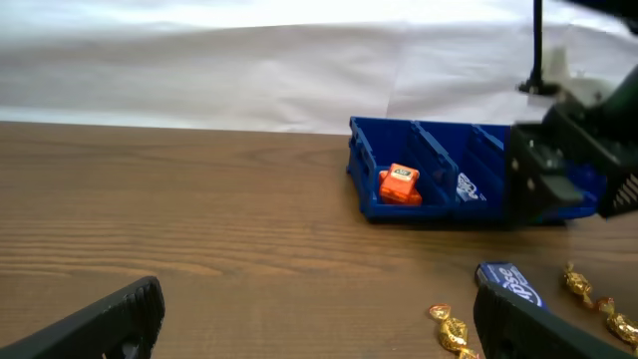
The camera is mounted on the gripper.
How far does the tray located at (437, 208) sit from the gripper fingertips? Report lengths in cm.
32.1 cm

